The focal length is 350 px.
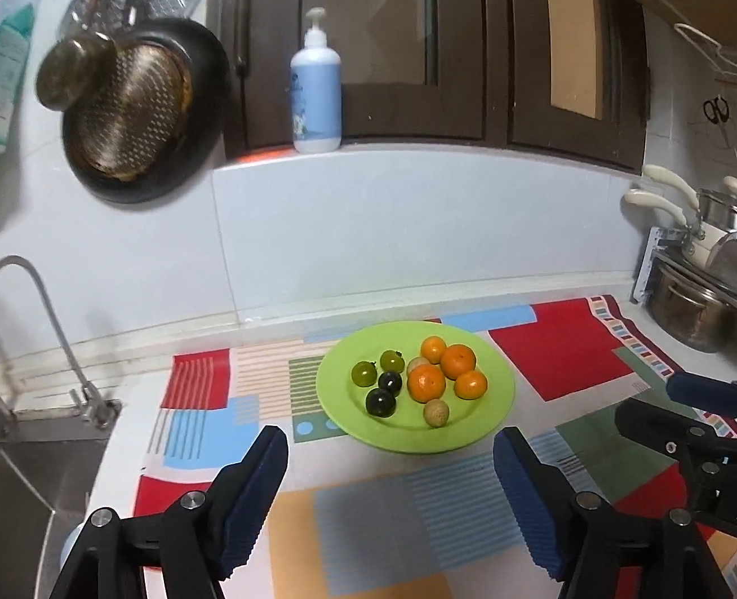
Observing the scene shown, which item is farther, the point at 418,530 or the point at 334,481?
the point at 334,481

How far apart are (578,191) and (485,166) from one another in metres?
0.173

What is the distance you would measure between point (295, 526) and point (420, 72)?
0.549 m

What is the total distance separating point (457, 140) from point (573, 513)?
1.600 ft

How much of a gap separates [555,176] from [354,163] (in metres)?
0.290

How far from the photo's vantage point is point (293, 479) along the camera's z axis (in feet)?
0.894

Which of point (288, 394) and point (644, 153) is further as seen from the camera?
point (644, 153)

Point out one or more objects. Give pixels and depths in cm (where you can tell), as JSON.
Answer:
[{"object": "table", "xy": [130, 438], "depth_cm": 30.7}, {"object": "sink", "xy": [6, 495]}]

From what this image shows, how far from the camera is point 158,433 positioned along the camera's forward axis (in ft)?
0.982

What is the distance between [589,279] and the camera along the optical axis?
1.712 feet

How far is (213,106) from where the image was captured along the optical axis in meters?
0.296

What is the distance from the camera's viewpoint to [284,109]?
0.388 meters

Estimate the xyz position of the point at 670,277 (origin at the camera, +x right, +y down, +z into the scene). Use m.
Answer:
(0.511, -0.058, 0.424)

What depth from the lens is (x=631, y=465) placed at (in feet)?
0.793

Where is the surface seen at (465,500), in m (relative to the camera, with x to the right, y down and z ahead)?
(0.080, 0.165, 0.243)

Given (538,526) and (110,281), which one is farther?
(110,281)

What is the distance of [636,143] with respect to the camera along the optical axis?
1.595ft

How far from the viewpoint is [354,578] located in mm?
188
